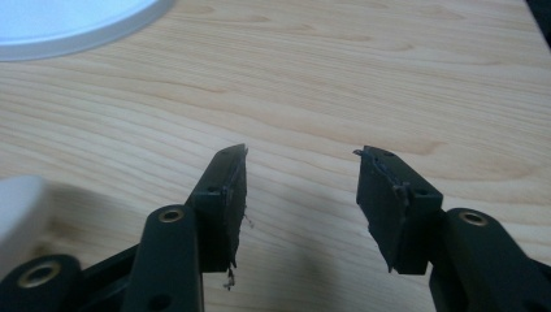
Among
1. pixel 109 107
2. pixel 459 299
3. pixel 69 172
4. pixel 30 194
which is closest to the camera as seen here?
pixel 459 299

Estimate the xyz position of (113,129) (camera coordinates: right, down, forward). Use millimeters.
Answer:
(-94, -15, 164)

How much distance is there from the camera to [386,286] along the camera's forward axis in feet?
0.394

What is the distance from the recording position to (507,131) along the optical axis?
17.6cm

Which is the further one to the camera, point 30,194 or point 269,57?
point 269,57

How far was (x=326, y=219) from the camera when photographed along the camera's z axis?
0.137 m

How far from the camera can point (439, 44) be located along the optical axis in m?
0.230

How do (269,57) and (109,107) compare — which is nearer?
(109,107)

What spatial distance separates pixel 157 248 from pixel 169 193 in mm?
88

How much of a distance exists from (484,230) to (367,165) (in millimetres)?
36

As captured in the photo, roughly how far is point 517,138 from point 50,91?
11.67 inches

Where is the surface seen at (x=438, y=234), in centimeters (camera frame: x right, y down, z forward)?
(4.1, 2.0, 7.1)

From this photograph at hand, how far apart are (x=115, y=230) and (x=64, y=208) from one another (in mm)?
29

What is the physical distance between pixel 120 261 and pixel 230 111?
0.123 m

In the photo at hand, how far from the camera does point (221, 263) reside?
0.253ft

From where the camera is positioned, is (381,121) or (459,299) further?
(381,121)

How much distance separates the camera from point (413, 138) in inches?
6.68

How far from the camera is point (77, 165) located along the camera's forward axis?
149 mm

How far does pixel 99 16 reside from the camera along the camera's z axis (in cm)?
21.8

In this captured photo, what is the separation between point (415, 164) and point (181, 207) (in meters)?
0.135

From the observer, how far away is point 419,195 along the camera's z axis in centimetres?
7.0

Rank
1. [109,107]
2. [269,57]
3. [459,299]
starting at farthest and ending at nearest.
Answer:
[269,57], [109,107], [459,299]

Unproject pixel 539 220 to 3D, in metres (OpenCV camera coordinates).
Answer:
(0.133, 0.033, 0.141)
